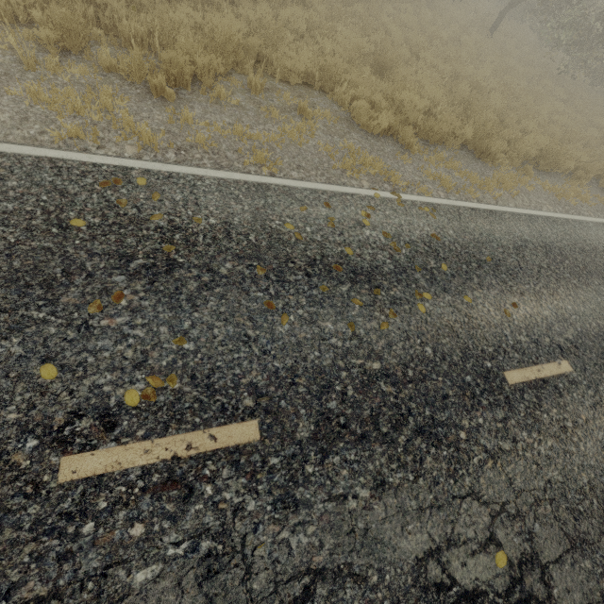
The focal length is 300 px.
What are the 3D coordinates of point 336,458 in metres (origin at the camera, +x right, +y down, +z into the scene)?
(0.33, 1.50, 2.91)

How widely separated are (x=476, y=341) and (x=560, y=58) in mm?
28508

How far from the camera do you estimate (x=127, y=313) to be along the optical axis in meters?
2.96

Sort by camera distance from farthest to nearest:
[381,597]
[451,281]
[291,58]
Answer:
[291,58] → [451,281] → [381,597]

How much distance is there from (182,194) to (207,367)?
243 centimetres

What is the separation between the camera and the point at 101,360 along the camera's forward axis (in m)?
2.68

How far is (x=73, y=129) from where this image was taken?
4.06 m

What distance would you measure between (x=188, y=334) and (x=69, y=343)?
0.98 metres

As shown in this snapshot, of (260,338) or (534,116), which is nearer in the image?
(260,338)

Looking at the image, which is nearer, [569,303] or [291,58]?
[569,303]

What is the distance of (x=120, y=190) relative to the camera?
3.74 metres

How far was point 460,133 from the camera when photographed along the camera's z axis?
26.7ft

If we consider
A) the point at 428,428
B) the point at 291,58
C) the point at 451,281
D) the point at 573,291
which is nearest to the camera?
the point at 428,428

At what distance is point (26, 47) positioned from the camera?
15.6 feet

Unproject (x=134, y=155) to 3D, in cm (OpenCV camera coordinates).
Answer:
(-238, -209, 430)

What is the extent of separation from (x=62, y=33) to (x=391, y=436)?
24.7 ft

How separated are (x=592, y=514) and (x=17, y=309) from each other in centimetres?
647

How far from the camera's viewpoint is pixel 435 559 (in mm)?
2764

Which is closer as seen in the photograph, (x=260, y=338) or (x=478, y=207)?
(x=260, y=338)

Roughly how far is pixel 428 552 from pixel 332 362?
1.92 metres

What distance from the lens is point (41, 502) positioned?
2.11 metres

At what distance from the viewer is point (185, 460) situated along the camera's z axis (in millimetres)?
2506

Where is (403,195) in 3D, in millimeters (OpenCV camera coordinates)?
(1971, -2063, 5867)
